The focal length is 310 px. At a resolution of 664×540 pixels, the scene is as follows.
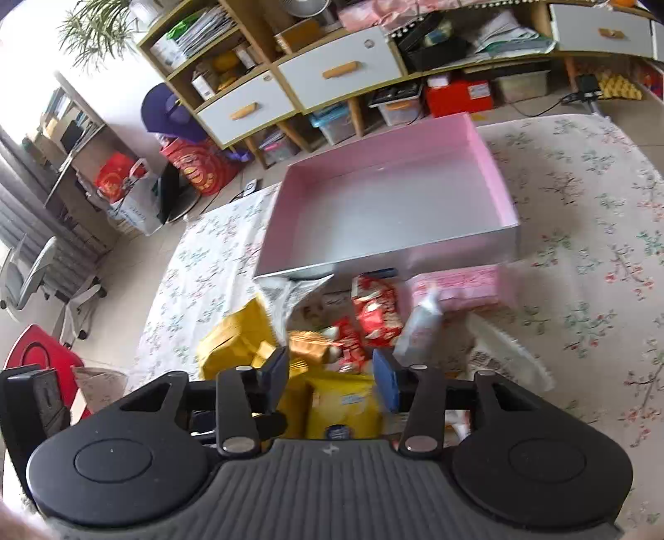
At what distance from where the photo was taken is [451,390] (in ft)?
0.27

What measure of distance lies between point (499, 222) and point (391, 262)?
0.385 feet

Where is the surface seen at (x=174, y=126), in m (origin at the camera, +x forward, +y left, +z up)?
(1.069, 0.652, 0.656)

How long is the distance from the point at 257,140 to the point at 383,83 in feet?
1.86

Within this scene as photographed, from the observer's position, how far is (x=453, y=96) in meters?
0.83

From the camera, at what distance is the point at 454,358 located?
209mm

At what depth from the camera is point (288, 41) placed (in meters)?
0.75

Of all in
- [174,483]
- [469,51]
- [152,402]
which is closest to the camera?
[174,483]

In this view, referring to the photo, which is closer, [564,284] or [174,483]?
[174,483]

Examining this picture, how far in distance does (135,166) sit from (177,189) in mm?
307

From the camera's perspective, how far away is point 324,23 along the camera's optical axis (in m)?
0.79

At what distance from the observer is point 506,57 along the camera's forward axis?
62.8cm

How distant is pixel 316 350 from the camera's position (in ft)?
0.77

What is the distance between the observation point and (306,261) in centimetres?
35.0

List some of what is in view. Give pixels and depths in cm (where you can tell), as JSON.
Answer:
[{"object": "yellow packet", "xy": [345, 403], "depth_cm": 20.0}, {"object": "empty pink box", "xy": [394, 208], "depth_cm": 33.3}, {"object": "red chair", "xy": [37, 357]}, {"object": "pink packet", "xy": [461, 287], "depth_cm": 21.8}]

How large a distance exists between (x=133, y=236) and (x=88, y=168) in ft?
1.92

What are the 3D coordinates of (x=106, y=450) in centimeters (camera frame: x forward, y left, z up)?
(4.3, 4.5, -3.4)

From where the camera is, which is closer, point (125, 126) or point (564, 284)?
point (564, 284)
